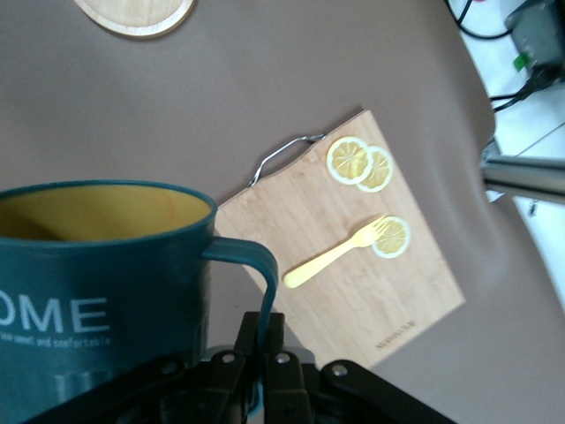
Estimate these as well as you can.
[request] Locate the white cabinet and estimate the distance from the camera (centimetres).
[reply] I can't answer that: there isn't a white cabinet in the photo.
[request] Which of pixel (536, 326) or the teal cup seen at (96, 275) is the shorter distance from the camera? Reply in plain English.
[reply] The teal cup seen at (96, 275) is in front.
